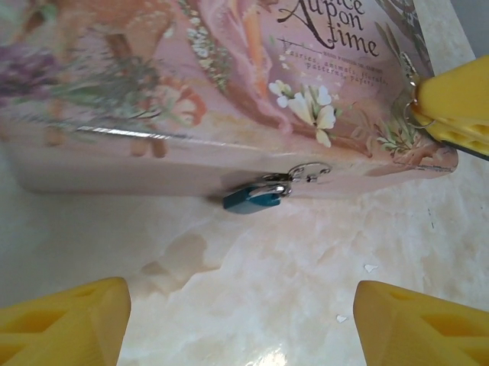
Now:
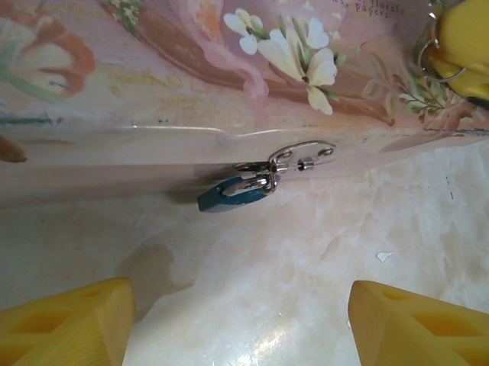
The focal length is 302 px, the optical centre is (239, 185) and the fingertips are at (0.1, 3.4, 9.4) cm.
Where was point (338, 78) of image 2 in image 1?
[335, 124]
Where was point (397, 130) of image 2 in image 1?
[374, 160]
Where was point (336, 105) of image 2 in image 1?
[333, 141]
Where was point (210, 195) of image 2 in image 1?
[238, 194]
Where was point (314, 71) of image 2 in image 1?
[320, 119]
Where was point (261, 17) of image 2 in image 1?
[290, 85]
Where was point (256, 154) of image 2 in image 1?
[281, 167]
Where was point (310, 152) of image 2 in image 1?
[315, 170]
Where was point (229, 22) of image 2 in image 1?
[271, 88]
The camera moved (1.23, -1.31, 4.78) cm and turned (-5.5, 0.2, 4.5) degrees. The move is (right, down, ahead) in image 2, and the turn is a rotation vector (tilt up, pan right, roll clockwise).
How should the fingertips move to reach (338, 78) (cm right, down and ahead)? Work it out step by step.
In image 1: (335, 124)
Lens distortion: small
With the camera's turn undone = (335, 124) rotated by (5.5, -0.2, -4.5) degrees = (330, 86)
Disparity in x = 330 - 338 = -8 px, too small to triangulate
Depth: about 9.0 cm
Right of the camera = (x - centre x) * depth / focal length = (338 - 239) * 9.0 / 302 = 3.0 cm
Down from the camera = (y - centre y) * depth / focal length = (78 - 185) * 9.0 / 302 = -3.2 cm
From the fingertips = (right, down, depth) - fingertips = (3.0, -3.2, 9.0) - (0.1, 3.4, 9.4) = (2.9, -6.6, -0.4) cm
If I closed now, would that point be between the fingertips? no
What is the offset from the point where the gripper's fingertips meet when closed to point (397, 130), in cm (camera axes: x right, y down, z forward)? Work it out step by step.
In image 1: (374, 160)
Lens distortion: small
With the camera's turn undone = (374, 160) rotated by (5.5, -0.2, -4.5) degrees = (371, 120)
Disparity in x = 371 - 397 = -26 px
Pixels from centre = 371 - 239 = 132 px
Depth = (focal length * move right - pixels from centre * move ahead) / disparity = (302 * 1.23 - 132 * 4.78) / (-26) = (371.46 - 630.96) / (-26) = -259.5 / (-26) = 10.0 cm
Right of the camera = (x - centre x) * depth / focal length = (397 - 239) * 10.0 / 302 = 5.2 cm
Down from the camera = (y - centre y) * depth / focal length = (130 - 185) * 10.0 / 302 = -1.8 cm
From the fingertips = (right, down, depth) - fingertips = (5.2, -1.8, 10.0) - (0.1, 3.4, 9.4) = (5.1, -5.2, 0.6) cm
If I closed now, would that point be between the fingertips? no
